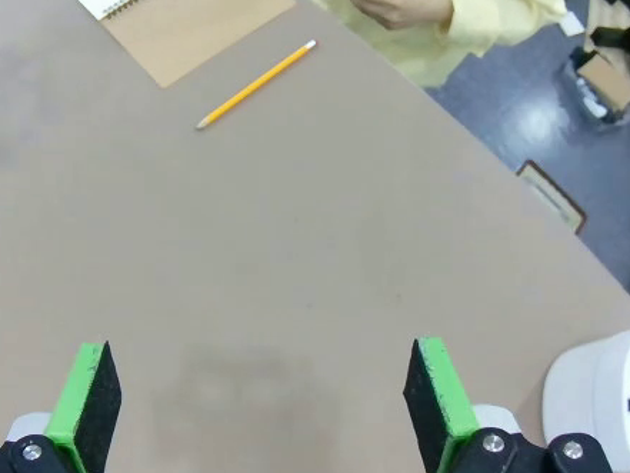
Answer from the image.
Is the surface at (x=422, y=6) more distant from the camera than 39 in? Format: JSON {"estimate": false}
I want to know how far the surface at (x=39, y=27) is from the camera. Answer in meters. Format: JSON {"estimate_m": 0.551}
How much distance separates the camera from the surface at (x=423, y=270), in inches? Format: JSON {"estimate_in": 20.4}
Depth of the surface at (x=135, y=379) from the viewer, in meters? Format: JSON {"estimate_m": 0.445}
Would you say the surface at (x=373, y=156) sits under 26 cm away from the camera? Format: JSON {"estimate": false}
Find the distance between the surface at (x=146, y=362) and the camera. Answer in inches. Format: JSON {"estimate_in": 17.8}
